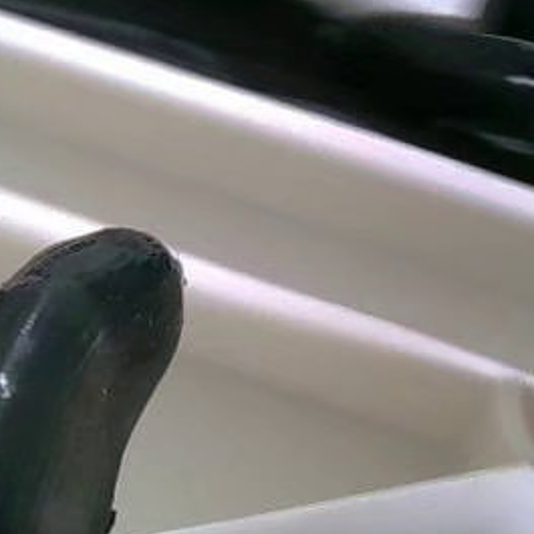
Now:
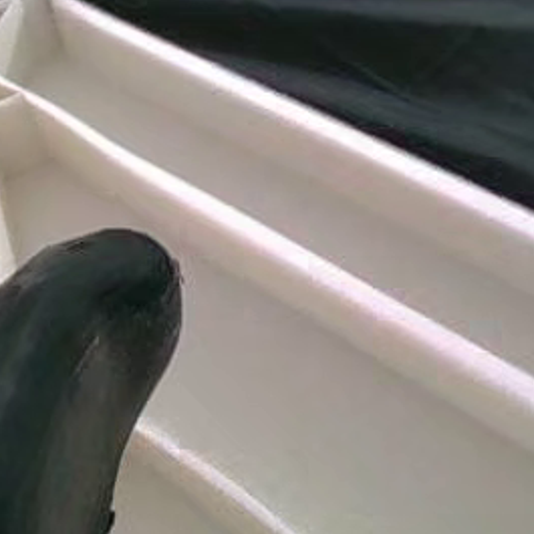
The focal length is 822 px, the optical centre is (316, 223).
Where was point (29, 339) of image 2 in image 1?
on the gripper
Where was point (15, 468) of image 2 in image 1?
on the gripper
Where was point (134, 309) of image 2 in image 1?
on the gripper
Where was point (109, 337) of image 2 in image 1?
on the gripper
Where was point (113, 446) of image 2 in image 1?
on the gripper
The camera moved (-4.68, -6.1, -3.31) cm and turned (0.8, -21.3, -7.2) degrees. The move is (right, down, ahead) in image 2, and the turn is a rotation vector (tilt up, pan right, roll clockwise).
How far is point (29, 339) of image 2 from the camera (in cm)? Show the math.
In image 1: it moves with the camera, so can't triangulate
Estimated depth ~ 7.0 cm
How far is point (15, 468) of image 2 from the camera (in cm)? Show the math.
In image 1: it moves with the camera, so can't triangulate
Estimated depth ~ 6.1 cm
